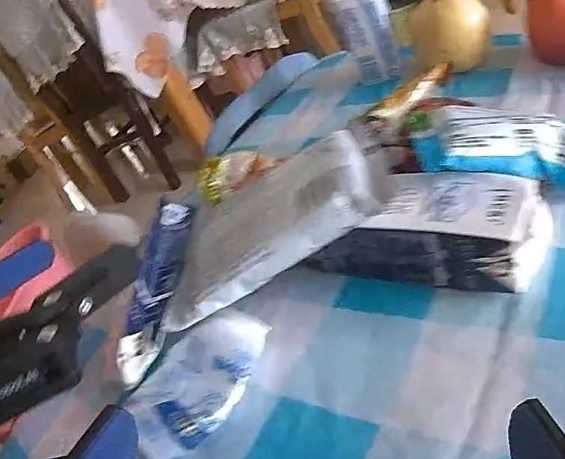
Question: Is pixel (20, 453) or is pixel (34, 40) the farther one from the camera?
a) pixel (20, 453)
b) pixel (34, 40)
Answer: b

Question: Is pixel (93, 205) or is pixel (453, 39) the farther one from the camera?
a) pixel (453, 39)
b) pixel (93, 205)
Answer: b

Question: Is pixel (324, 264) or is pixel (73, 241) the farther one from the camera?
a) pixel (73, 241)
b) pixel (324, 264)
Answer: a

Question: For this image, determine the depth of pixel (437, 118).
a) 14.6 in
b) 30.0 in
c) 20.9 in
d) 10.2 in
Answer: d

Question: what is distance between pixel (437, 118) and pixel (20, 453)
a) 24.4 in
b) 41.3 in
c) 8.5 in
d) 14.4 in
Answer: d

